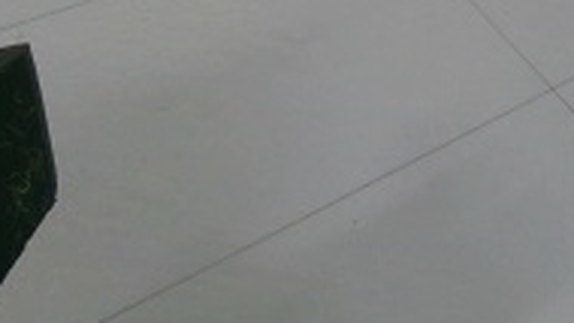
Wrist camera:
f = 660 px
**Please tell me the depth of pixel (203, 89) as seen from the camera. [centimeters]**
about 18.7 centimeters

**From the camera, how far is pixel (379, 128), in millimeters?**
about 184 millimeters

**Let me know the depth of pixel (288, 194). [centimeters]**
about 17.2 centimeters

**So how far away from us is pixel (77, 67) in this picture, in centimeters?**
about 18.8 centimeters

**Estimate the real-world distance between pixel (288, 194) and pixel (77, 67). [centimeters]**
about 7.1 centimeters

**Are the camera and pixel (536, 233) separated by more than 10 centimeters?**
yes

